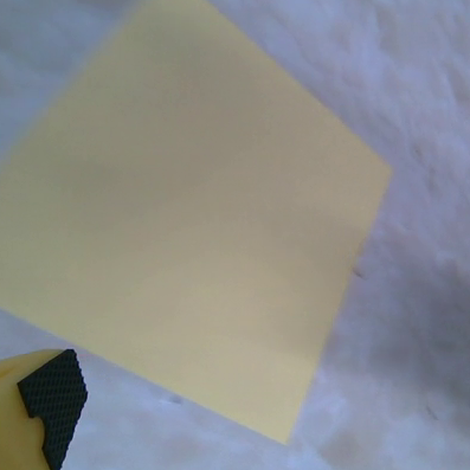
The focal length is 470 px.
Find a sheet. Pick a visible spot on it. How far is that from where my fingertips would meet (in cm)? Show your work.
Where the fingertips would meet: pixel (309, 376), depth ~ 9.4 cm
Sheet: pixel (166, 203), depth ~ 23.2 cm
Ahead = object depth - fingertip depth = 23.2 - 9.4 = 13.8 cm
Right of the fingertips ~ -7.0 cm
Down from the fingertips ~ -3.6 cm
Distance = sqrt(ahead**2 + right**2 + down**2) = sqrt(13.8**2 + (-7.0)**2 + (-3.6)**2) = 15.9 cm
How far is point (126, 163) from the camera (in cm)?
22.4
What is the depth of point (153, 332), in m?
0.218
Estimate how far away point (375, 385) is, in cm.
29.0
